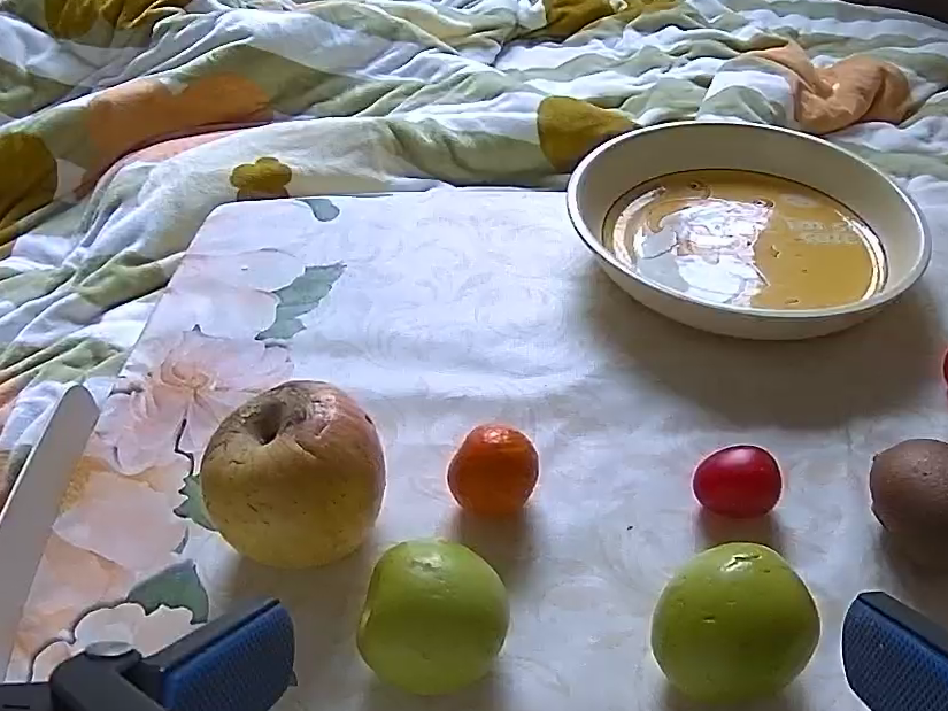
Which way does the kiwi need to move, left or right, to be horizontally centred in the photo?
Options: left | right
left

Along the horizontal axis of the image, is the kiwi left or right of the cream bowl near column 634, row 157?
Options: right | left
right

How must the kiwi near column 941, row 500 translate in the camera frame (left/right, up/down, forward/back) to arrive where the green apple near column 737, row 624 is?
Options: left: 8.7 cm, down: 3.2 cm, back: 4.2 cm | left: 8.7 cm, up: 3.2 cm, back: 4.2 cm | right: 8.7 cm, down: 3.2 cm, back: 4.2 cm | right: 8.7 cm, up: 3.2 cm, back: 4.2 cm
left: 8.7 cm, down: 3.2 cm, back: 4.2 cm

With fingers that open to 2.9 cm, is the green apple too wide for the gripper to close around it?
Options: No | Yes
Yes

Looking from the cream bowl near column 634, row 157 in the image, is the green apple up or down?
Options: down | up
down

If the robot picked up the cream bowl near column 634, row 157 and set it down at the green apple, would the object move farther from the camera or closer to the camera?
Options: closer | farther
closer

